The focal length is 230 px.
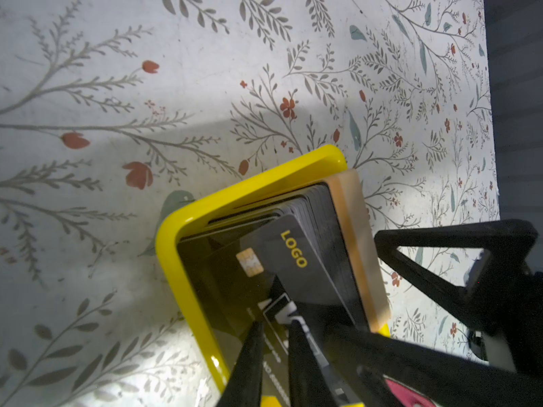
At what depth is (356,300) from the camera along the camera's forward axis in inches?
4.43

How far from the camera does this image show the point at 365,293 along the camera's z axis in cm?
11.6

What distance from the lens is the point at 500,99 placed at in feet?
1.41

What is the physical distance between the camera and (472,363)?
0.215 ft

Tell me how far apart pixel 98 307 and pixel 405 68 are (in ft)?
1.00

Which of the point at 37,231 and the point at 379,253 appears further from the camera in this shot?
the point at 379,253

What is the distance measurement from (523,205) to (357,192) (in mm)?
541

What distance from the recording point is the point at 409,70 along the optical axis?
24.2 centimetres

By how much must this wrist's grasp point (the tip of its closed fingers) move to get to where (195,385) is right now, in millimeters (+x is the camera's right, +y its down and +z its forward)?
(-38, 34, 21)

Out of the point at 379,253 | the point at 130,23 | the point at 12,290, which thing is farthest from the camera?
the point at 379,253

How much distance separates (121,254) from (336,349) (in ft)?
0.32

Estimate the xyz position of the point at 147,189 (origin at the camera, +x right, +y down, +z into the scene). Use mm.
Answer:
(-56, -6, 104)

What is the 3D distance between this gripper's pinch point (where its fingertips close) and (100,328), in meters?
0.07

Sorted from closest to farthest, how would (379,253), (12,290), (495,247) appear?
(12,290) → (495,247) → (379,253)

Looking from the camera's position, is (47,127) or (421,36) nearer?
(47,127)

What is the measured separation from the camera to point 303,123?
158mm

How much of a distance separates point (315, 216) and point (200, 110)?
0.08 m

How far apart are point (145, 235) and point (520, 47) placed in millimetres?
639

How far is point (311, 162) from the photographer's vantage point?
0.348 ft

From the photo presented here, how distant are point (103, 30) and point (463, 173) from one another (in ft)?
1.35

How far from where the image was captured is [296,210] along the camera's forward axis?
93mm

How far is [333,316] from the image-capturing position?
9.4 centimetres

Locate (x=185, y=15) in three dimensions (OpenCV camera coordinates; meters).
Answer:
(-0.043, -0.088, 0.115)

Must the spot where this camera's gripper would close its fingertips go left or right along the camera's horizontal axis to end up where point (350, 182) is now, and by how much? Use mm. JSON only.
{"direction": "right", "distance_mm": 39}

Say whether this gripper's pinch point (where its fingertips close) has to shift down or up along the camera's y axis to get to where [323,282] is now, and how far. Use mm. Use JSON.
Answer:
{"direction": "up", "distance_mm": 21}

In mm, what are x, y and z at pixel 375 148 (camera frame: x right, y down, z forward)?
(94, -46, 205)

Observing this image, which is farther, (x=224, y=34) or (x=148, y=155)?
(x=224, y=34)
